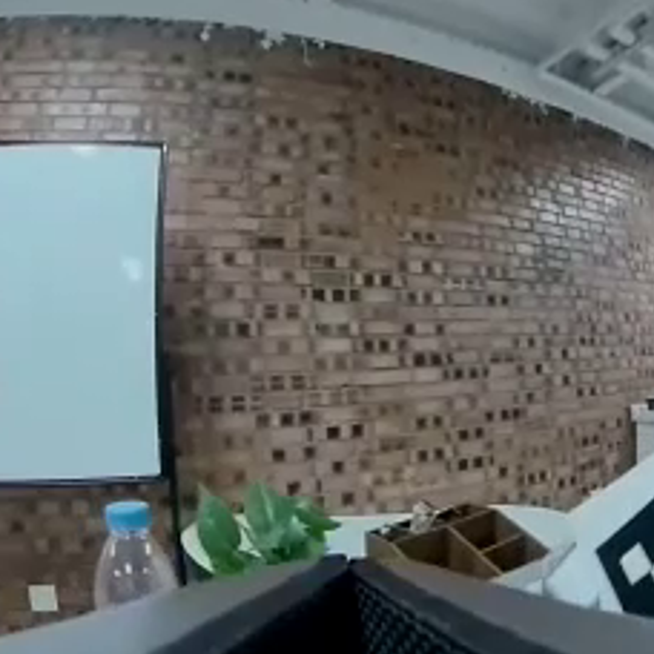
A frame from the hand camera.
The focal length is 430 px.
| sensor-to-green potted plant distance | 455 mm |
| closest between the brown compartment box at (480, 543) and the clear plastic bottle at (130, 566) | the clear plastic bottle |
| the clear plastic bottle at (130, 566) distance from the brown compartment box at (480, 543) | 473 mm |
